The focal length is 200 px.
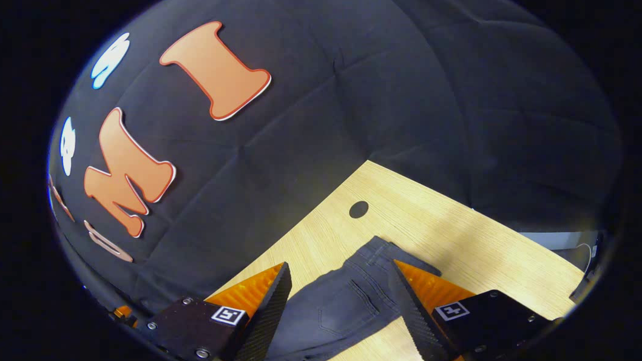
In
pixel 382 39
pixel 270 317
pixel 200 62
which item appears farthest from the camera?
pixel 382 39

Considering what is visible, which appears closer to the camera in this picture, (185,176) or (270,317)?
(270,317)

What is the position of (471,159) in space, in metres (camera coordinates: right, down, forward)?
(0.486, -0.079, 0.489)

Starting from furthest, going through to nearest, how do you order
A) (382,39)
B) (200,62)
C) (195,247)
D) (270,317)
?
(195,247) > (382,39) > (200,62) > (270,317)

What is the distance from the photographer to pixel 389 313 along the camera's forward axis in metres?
0.236

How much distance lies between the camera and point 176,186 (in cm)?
39.7

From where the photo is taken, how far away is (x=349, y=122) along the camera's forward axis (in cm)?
50.2

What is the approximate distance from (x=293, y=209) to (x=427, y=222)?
1.179ft

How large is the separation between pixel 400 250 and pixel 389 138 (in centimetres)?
38.4

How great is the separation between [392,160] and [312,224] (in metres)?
0.344

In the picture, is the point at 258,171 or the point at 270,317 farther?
the point at 258,171

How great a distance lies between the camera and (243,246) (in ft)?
1.757

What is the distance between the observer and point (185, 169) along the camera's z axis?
39.3cm

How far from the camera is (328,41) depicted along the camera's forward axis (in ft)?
1.190

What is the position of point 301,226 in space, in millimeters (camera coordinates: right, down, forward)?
(-58, 154, 565)

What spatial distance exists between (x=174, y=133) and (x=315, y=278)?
19.92 inches

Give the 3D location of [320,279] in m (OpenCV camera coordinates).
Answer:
(-0.004, 0.249, 0.382)

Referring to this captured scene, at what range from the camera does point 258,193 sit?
491 millimetres

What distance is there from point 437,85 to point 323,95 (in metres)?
0.322

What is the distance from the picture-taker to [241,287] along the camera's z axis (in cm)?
9.9

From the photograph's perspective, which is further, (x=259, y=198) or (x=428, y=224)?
(x=259, y=198)

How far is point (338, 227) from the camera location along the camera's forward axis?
0.483m

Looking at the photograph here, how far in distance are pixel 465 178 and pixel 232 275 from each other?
3.000 ft
